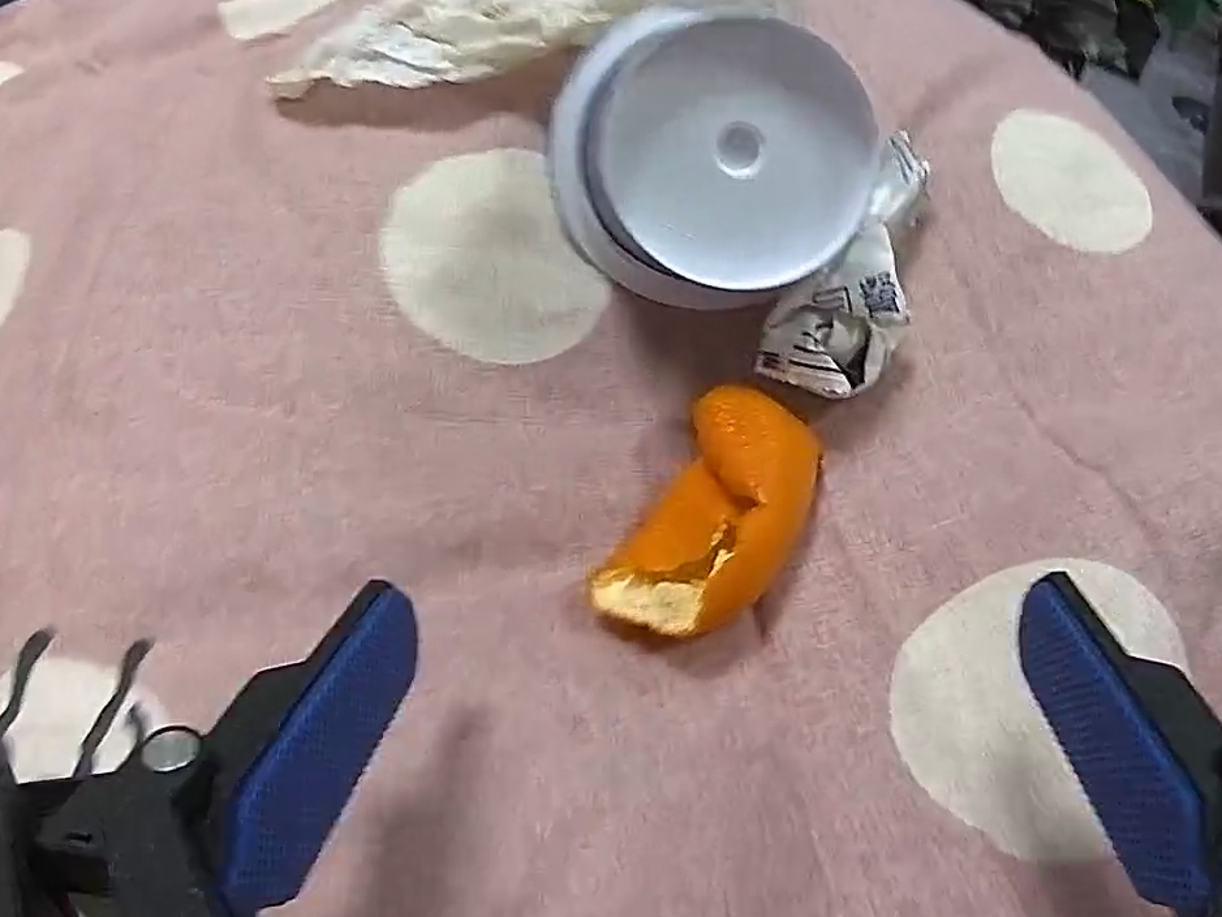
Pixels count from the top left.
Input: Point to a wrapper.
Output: [842, 324]
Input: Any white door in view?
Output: No
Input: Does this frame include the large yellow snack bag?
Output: No
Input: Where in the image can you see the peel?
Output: [711, 526]
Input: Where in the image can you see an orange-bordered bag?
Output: Orange-bordered bag not visible
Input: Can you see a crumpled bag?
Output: Yes
